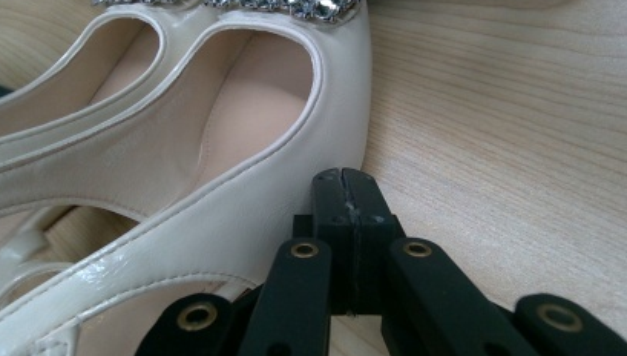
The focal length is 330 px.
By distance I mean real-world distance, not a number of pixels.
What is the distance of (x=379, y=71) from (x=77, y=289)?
126 mm

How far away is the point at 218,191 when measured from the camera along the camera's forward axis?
0.085 m

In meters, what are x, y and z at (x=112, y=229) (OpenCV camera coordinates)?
(-0.099, 0.025, 0.162)

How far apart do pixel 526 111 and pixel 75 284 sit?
0.459 ft

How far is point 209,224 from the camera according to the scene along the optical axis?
0.271ft

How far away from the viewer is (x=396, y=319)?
0.070m

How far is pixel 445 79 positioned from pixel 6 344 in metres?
0.148

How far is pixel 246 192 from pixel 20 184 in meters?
0.059

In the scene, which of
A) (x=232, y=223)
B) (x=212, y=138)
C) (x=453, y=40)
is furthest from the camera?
(x=212, y=138)

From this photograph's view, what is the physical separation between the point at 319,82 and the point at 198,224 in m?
0.054

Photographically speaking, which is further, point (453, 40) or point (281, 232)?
point (453, 40)

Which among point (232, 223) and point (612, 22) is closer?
point (232, 223)

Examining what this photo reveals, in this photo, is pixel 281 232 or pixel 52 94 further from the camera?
pixel 52 94

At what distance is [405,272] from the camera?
6.4cm

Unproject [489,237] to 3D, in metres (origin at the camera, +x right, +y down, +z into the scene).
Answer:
(0.056, 0.019, 0.106)

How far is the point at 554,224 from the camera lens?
101mm

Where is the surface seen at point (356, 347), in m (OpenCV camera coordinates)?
(0.014, 0.055, 0.108)

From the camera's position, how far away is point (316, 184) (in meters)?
0.094

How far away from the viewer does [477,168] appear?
0.114 meters

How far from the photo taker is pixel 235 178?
0.088 meters

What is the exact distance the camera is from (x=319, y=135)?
0.100m

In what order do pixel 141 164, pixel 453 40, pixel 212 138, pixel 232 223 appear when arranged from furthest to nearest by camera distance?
1. pixel 212 138
2. pixel 453 40
3. pixel 141 164
4. pixel 232 223

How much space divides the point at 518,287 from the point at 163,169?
12.6 centimetres
